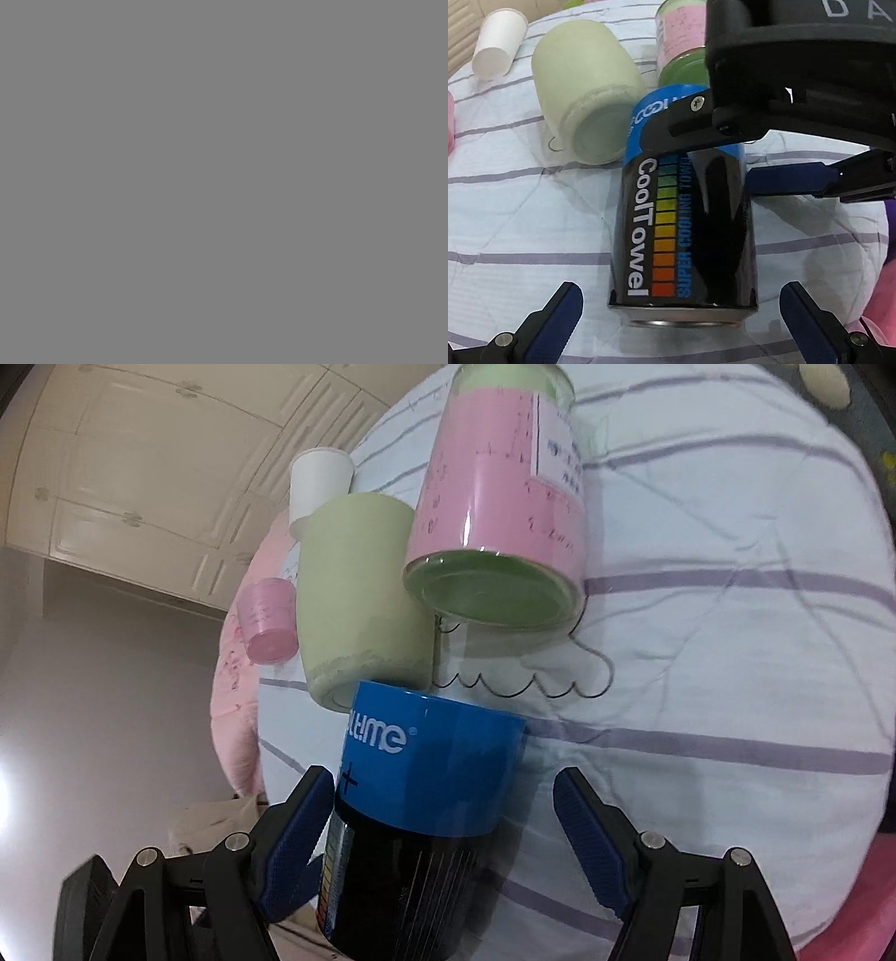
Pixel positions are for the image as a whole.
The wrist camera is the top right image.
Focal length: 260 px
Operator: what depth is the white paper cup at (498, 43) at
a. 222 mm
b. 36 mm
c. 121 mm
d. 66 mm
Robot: a. 222 mm
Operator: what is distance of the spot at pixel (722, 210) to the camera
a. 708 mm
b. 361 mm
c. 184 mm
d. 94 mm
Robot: d. 94 mm
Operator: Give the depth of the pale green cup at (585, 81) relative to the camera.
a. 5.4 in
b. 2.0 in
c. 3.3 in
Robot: a. 5.4 in
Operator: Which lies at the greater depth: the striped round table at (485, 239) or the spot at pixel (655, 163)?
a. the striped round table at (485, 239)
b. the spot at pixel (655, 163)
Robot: a. the striped round table at (485, 239)
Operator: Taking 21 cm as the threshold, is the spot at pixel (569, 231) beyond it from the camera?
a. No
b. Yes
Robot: a. No
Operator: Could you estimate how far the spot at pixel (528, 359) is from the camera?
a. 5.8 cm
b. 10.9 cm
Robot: a. 5.8 cm
